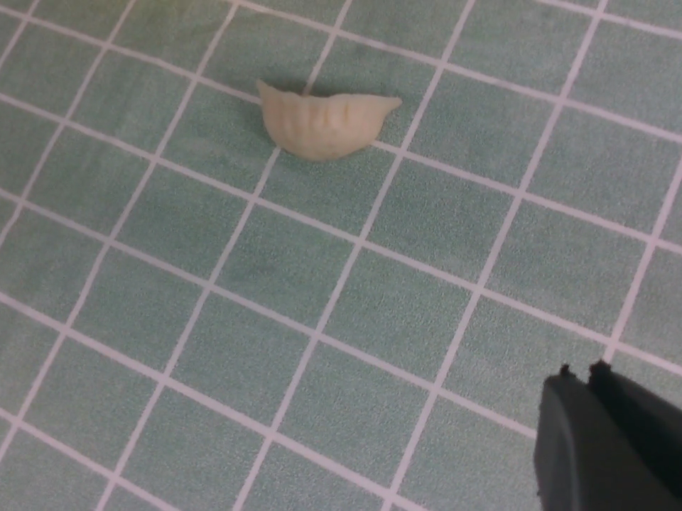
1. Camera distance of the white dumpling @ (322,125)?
approx. 23.5 centimeters
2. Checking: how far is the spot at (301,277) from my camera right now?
approx. 24.5 centimeters
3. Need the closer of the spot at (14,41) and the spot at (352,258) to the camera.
the spot at (352,258)
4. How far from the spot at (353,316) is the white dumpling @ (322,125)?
approx. 7.1 centimeters
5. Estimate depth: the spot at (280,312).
approx. 24.3 centimeters
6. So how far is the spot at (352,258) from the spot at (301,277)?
approx. 2.1 centimeters
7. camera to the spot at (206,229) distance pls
approx. 25.8 centimeters
